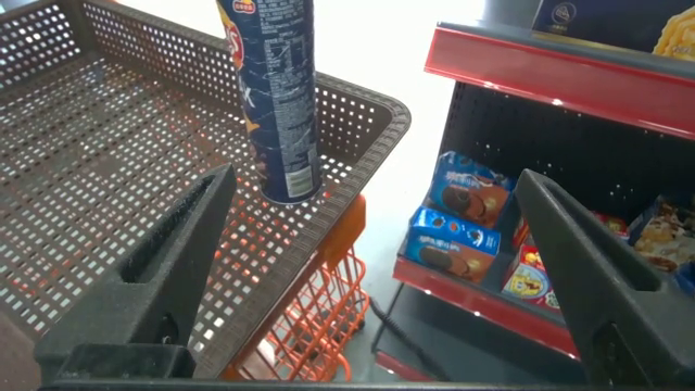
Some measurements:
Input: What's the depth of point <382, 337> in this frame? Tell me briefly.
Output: Looking through the camera, point <382, 337> is about 1.010 meters away.
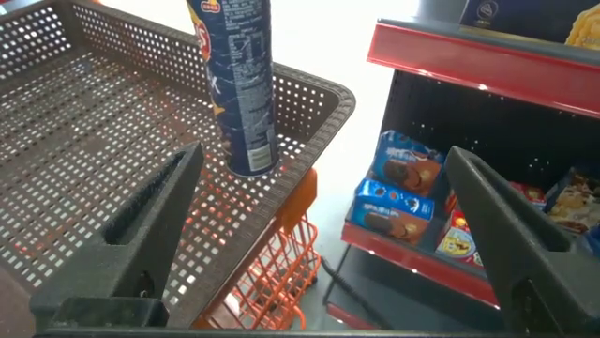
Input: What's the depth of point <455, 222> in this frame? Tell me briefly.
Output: Looking through the camera, point <455, 222> is about 0.564 meters away.
